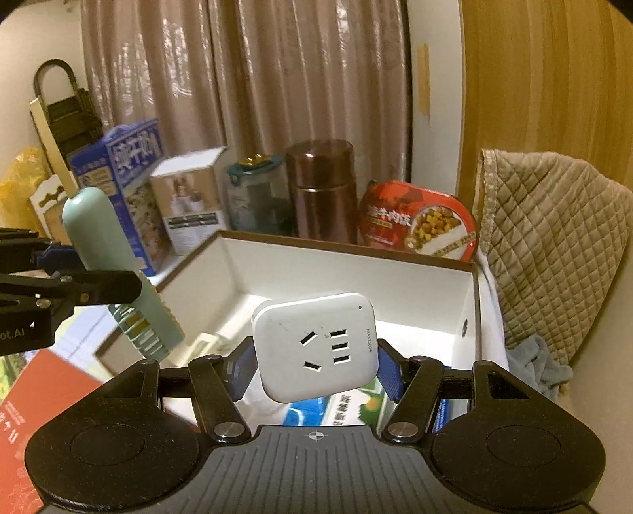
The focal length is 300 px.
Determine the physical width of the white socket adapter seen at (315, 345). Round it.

0.05 metres

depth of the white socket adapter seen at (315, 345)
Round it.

0.11 metres

